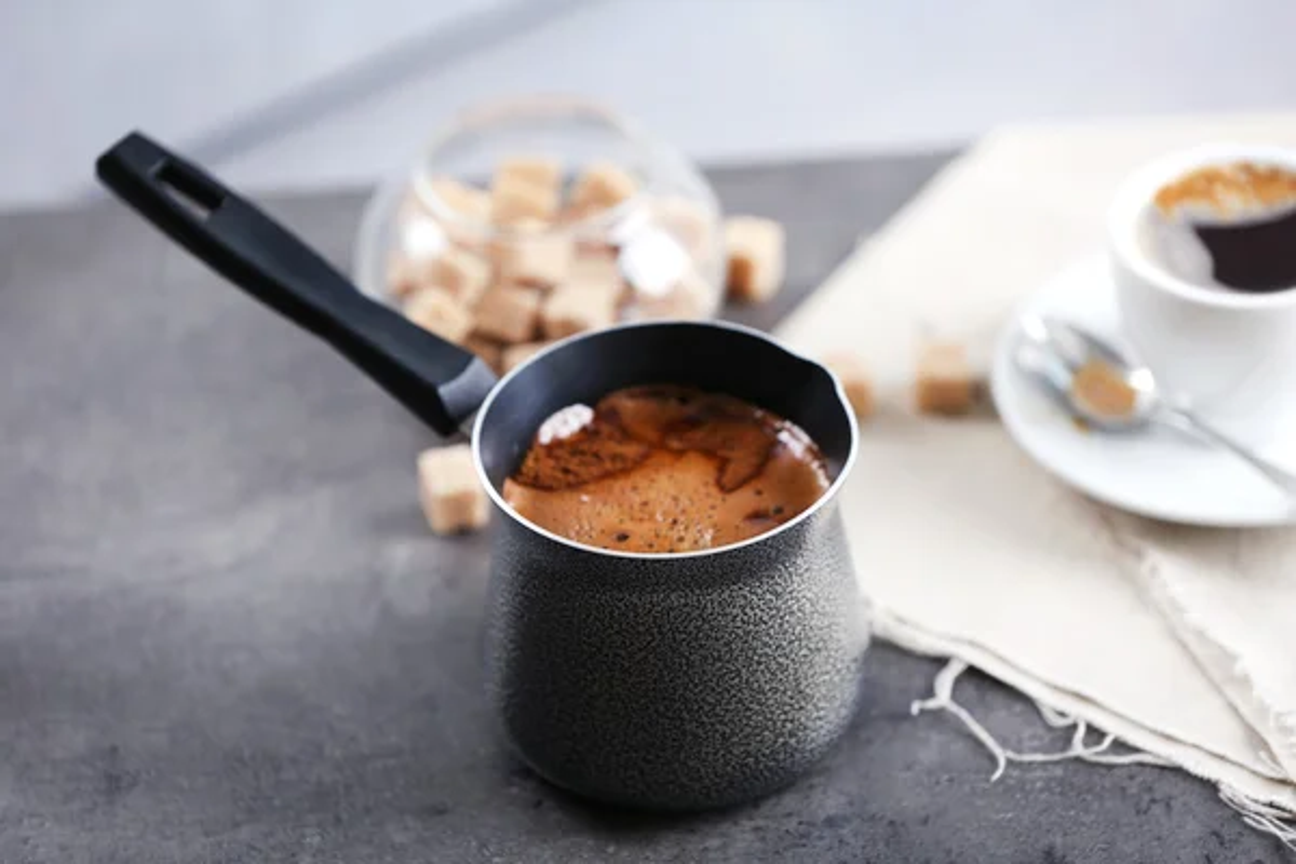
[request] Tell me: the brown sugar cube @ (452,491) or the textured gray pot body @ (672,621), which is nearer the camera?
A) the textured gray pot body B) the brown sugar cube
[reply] A
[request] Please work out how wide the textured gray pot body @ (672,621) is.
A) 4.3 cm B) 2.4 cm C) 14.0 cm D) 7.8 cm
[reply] D
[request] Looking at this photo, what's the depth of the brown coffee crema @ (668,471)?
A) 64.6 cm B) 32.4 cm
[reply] A
